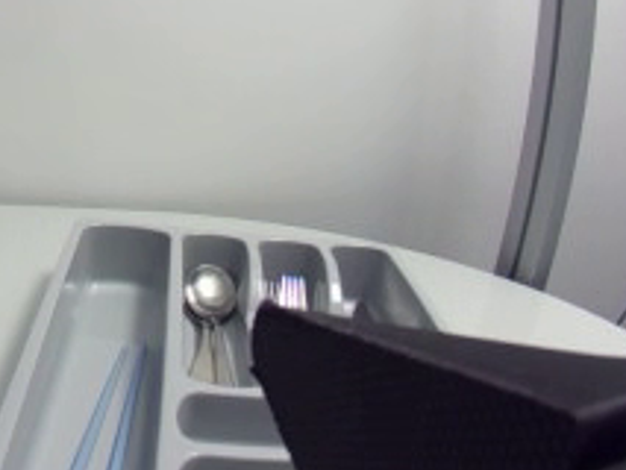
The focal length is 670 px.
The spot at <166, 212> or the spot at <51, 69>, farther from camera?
spot at <166, 212>
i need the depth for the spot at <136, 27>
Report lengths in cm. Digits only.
73.7
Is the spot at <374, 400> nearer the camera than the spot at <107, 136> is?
yes
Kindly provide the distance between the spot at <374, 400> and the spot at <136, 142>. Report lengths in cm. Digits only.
74.8
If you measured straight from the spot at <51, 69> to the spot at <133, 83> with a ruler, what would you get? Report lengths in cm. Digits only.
10.0
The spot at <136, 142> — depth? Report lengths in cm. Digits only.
78.4
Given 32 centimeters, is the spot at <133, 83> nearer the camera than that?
no
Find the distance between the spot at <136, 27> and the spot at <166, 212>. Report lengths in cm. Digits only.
23.5
